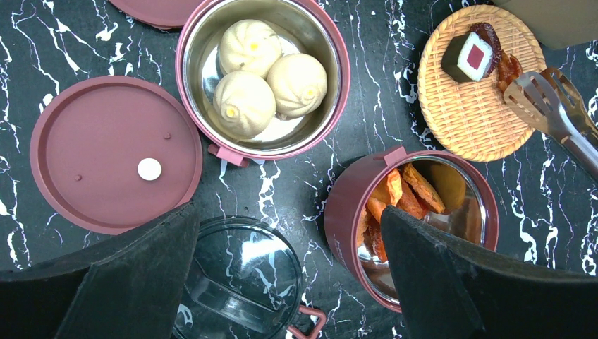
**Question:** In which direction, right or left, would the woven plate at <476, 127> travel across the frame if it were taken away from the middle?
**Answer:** right

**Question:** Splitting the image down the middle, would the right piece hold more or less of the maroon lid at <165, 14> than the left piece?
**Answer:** less

